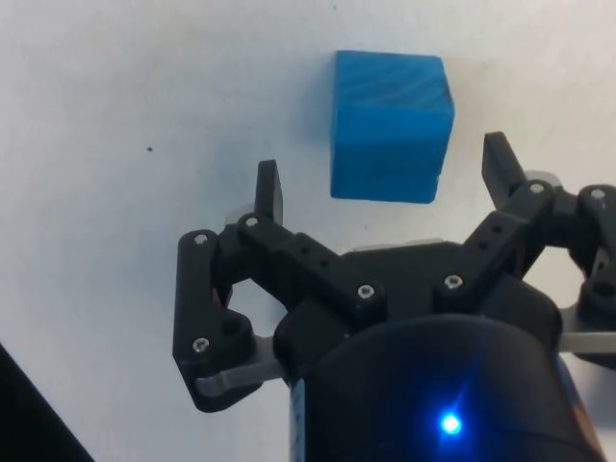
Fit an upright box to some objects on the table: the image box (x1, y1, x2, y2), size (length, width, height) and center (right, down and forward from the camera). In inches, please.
blue wooden cube: [331, 51, 454, 203], [1.9, 1.8, 2.0], [1.4, -2.0, 10.6] in

